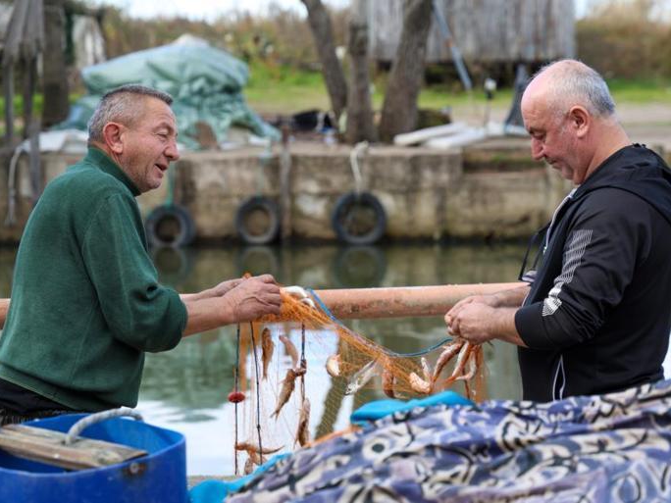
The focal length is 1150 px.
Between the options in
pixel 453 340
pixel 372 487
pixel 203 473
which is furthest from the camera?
pixel 203 473

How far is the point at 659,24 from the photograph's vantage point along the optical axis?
1113 inches

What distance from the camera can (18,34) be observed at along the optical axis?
1596 centimetres

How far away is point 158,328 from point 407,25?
48.9 ft

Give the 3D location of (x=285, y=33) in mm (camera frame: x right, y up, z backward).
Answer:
(-1207, 5306, -28118)

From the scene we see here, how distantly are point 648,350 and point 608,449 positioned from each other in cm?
46

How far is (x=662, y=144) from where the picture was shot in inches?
627

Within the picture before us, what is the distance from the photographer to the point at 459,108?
74.4 ft

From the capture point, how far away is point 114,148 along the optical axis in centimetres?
333

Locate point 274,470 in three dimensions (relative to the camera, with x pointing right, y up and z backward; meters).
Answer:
(-0.15, -0.53, -2.77)

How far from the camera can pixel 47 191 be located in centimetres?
319

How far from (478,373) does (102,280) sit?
156 cm

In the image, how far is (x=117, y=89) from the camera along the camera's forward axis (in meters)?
3.38

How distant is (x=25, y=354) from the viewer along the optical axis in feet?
10.5

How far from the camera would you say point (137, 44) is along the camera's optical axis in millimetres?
26563

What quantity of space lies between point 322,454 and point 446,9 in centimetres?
2295

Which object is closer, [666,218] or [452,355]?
[666,218]

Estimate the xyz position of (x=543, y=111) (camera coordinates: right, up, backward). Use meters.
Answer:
(0.57, 0.38, -3.13)

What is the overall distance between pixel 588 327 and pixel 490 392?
16.3ft

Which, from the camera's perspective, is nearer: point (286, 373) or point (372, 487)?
point (372, 487)

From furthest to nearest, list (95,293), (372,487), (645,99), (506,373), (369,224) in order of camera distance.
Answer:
(645,99)
(369,224)
(506,373)
(95,293)
(372,487)

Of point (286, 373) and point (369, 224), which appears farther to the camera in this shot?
point (369, 224)

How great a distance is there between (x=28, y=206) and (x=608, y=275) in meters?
14.1
